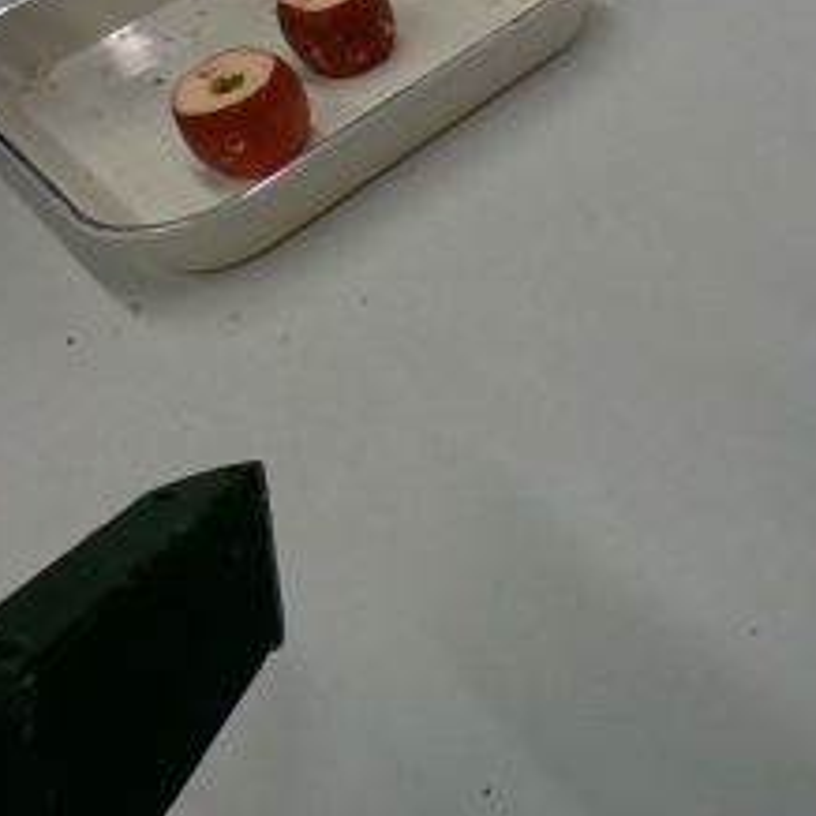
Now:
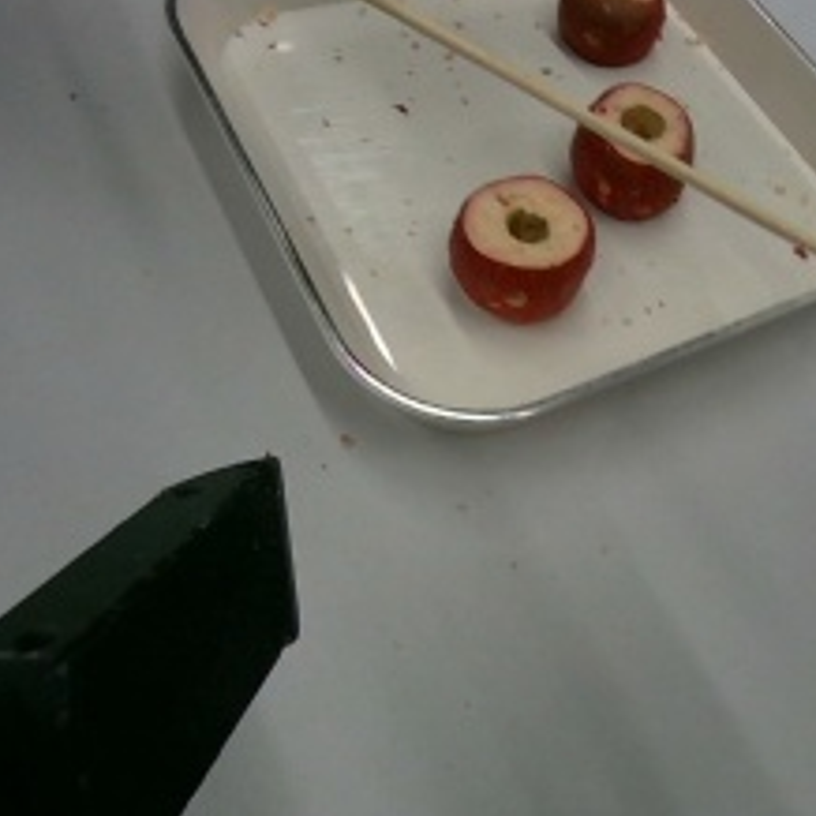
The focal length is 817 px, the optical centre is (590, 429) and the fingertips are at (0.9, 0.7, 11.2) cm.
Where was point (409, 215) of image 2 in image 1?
[169, 144]
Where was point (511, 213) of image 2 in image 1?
[213, 81]
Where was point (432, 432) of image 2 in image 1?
[204, 275]
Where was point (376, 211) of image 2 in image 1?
[141, 152]
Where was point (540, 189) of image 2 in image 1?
[234, 55]
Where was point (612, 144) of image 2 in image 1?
[297, 6]
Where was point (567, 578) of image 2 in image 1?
[333, 331]
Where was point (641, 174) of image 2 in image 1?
[331, 18]
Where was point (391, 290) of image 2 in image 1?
[156, 192]
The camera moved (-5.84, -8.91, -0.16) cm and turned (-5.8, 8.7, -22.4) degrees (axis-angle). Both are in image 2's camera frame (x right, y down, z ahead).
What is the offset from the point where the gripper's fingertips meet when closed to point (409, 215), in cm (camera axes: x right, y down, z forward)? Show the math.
Match in image 1: (169, 144)
Lens distortion: small
With the camera's turn undone = (169, 144) rotated by (5.8, -8.7, 22.4) degrees = (157, -169)
Shift in y = -169 - 215 = -384 px
Pixels from centre = -169 - 429 = -598 px
Depth = (focal length · move down - pixels from centre · move ahead) / shift = (817 · (-8.91) - (-598) · (-0.16)) / (-384) = (-7279.47 - 95.68) / (-384) = -7375.15 / (-384) = 19.2 cm
Right of the camera = (x - centre x) · depth / focal length = (409 - 590) · 19.2 / 817 = -4.3 cm
Down from the camera = (y - centre y) · depth / focal length = (215 - 429) · 19.2 / 817 = -5.0 cm
Offset = (right, down, depth) - fingertips = (-4.3, -5.0, 19.2) - (0.9, 0.7, 11.2) = (-5.2, -5.7, 8.0) cm
If I closed now, would that point be between the fingertips? no
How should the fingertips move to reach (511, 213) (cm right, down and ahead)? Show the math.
Match in image 1: (213, 81)
Lens distortion: small
With the camera's turn undone = (213, 81) rotated by (5.8, -8.7, 22.4) degrees = (232, -214)
Shift in y = -214 - 213 = -427 px
Pixels from centre = -214 - 429 = -643 px
Depth = (focal length · move down - pixels from centre · move ahead) / shift = (817 · (-8.91) - (-643) · (-0.16)) / (-427) = (-7279.47 - 102.88) / (-427) = -7382.35 / (-427) = 17.3 cm
Right of the camera = (x - centre x) · depth / focal length = (511 - 590) · 17.3 / 817 = -1.7 cm
Down from the camera = (y - centre y) · depth / focal length = (213 - 429) · 17.3 / 817 = -4.6 cm
Offset = (right, down, depth) - fingertips = (-1.7, -4.6, 17.3) - (0.9, 0.7, 11.2) = (-2.6, -5.3, 6.1) cm
If I closed now, would that point be between the fingertips? no
